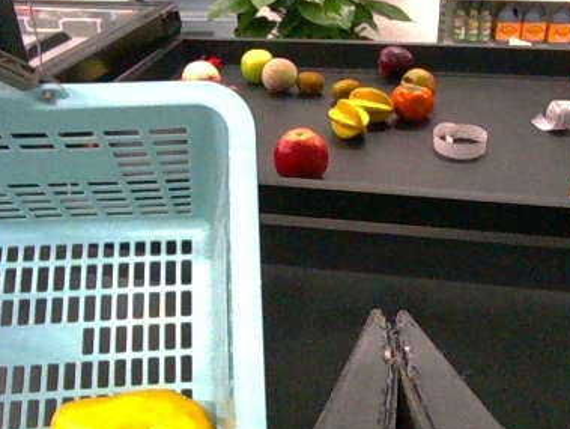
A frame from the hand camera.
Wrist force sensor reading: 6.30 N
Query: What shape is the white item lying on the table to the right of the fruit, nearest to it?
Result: It is ring-shaped.
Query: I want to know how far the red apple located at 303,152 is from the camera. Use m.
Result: 1.000 m.
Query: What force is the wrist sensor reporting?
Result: 6.30 N
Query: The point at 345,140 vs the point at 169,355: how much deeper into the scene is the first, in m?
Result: 0.629 m.
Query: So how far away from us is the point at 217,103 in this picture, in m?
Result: 0.382 m.
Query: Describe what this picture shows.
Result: A gripper is in front of a dark table with assorted fruit and white items on it, next to a plastic basket with a yellow object inside.
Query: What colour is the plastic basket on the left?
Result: The basket is light blue.
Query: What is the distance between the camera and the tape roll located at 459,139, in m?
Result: 1.104 m.
